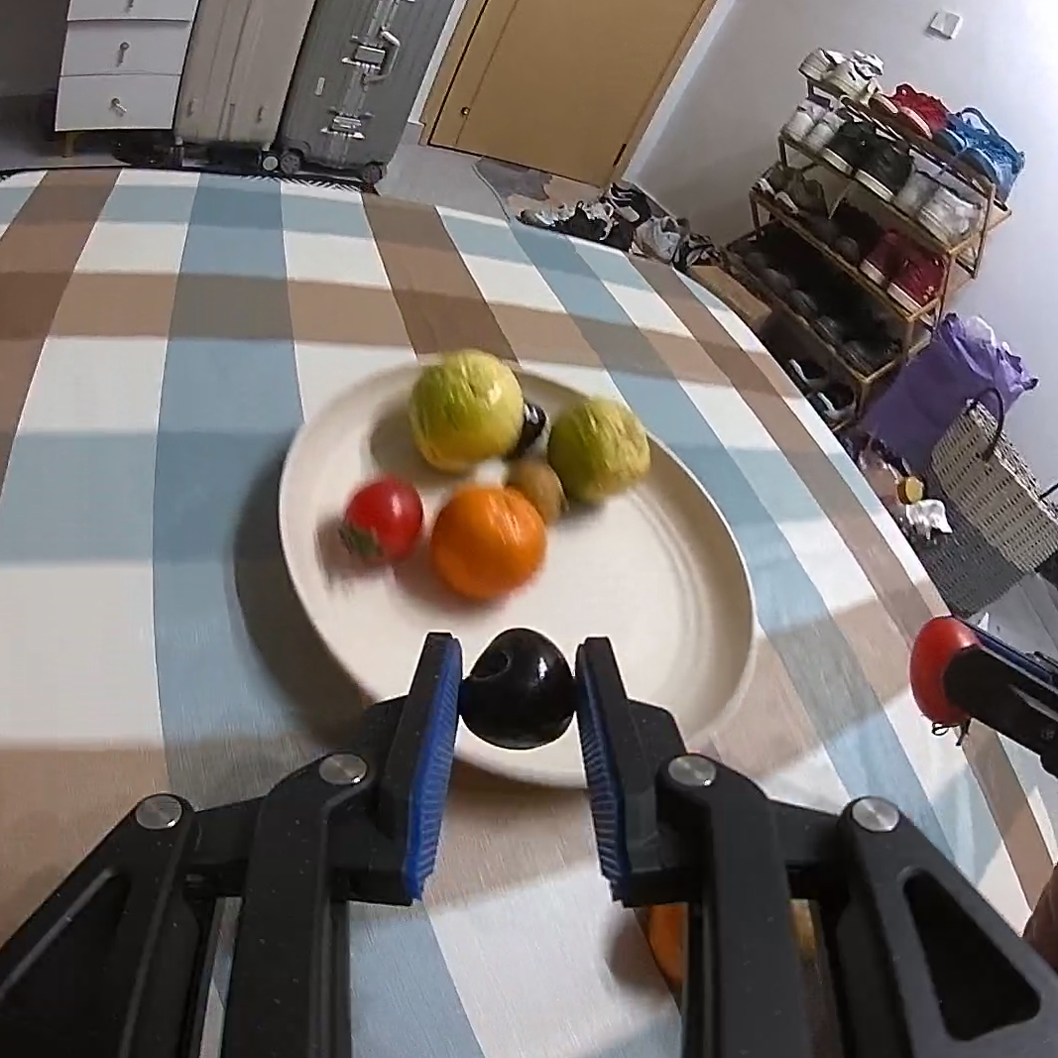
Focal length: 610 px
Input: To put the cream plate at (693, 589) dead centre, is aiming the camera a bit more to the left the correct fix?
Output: no
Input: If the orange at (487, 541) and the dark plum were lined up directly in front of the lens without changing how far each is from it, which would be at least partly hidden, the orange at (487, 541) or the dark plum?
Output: the orange
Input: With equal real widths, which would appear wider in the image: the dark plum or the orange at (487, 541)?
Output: the dark plum
